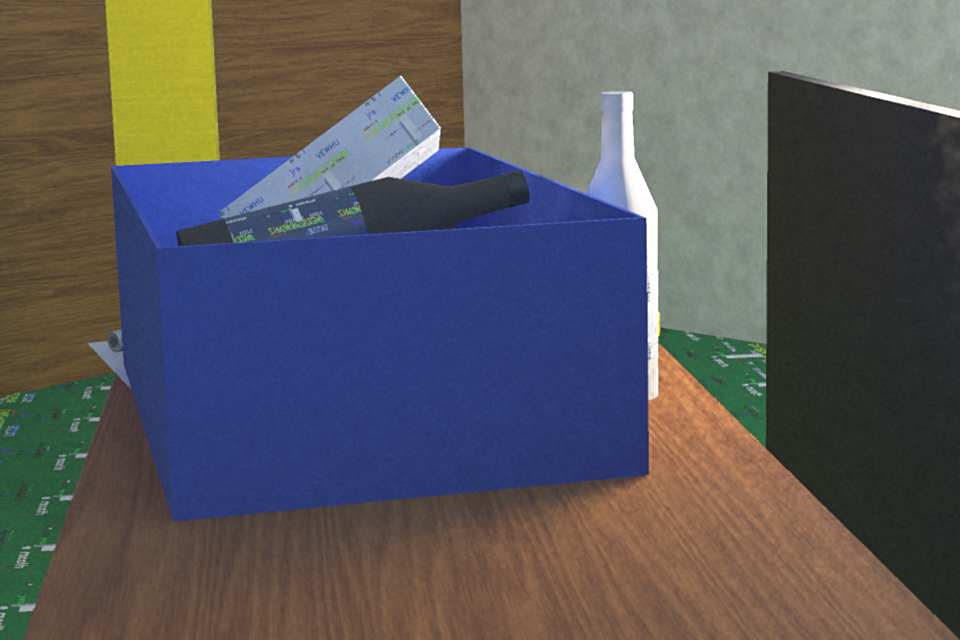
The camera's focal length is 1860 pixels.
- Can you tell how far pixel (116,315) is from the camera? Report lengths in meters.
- 4.87 m
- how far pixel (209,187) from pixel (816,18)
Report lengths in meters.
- 3.02 m
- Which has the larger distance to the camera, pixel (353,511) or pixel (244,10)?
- Pixel (244,10)
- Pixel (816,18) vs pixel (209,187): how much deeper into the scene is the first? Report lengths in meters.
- 2.72 m
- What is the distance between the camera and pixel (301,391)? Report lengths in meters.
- 1.48 m
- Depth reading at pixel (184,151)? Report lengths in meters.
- 3.14 m
